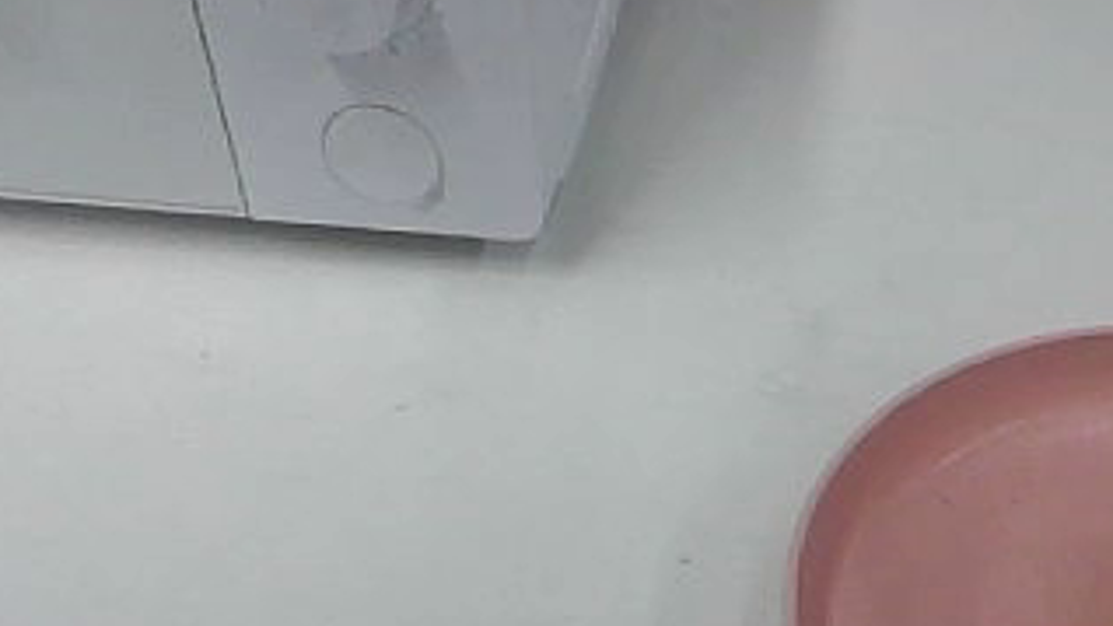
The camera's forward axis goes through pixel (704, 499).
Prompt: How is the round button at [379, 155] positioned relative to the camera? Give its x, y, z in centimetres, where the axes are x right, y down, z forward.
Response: (-9.6, -10.0, 51.6)

